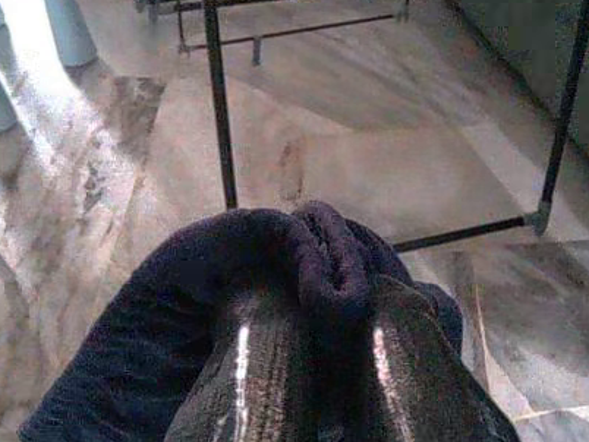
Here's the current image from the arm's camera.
[INFO] distance from camera to the point at <91, 420>: 10.9 centimetres
[INFO] distance from camera to the point at <119, 230>: 98.5 centimetres
[INFO] distance from camera to the point at <507, 251>: 102.0 centimetres
[INFO] distance from camera to the point at <49, 174>: 105.4 centimetres
[INFO] distance from camera to the point at <309, 104>: 122.8 centimetres
[INFO] distance from camera to the point at <267, 169>: 110.1 centimetres
[INFO] the point at <262, 322> z distance from camera: 7.2 centimetres
